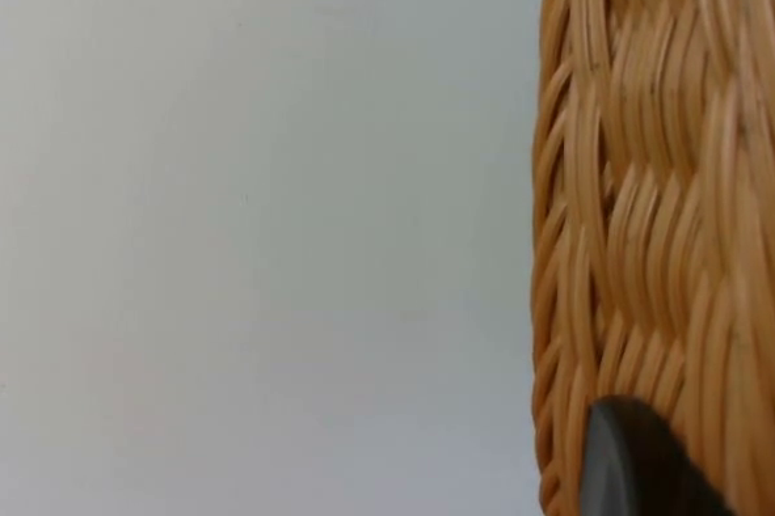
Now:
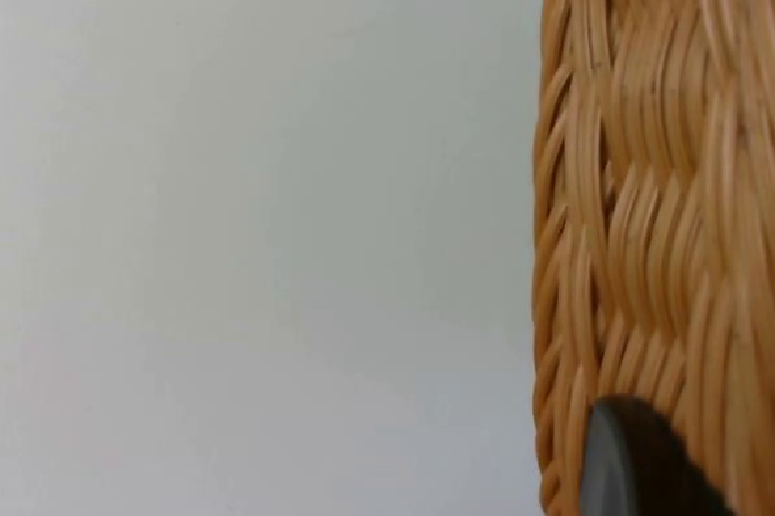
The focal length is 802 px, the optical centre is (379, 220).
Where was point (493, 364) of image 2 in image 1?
[292, 263]
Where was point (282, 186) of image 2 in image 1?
[66, 72]
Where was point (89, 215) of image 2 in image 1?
out of view
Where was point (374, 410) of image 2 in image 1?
[163, 302]
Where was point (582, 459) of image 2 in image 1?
on the gripper
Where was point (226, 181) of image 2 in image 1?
[5, 62]
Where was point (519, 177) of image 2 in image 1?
[318, 80]
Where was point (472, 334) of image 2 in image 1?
[269, 231]
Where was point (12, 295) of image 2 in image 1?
out of view
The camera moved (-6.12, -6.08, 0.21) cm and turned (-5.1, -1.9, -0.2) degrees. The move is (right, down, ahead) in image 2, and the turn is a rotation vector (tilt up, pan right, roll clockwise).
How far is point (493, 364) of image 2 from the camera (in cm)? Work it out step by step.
Same point in image 1: (292, 263)
Lens distortion: small
Without the rotation = (292, 263) rotated by (5.1, 1.9, 0.2) degrees = (319, 191)
Shift in x = 319 - 493 = -174 px
Pixels from centre = 319 - 379 = -60 px
Depth = (focal length · move right - pixels from centre · move ahead) / shift = (802 · (-6.12) - (-60) · 0.21) / (-174) = (-4908.24 - (-12.6)) / (-174) = -4895.64 / (-174) = 28.1 cm
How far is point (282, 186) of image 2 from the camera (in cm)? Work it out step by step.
Same point in image 1: (66, 72)
Lens distortion: small
Without the rotation = (66, 72) rotated by (5.1, 1.9, 0.2) degrees = (91, -2)
Shift in x = 91 - 282 = -191 px
Pixels from centre = 91 - 379 = -288 px
Depth = (focal length · move right - pixels from centre · move ahead) / shift = (802 · (-6.12) - (-288) · 0.21) / (-191) = (-4908.24 - (-60.48)) / (-191) = -4847.76 / (-191) = 25.4 cm
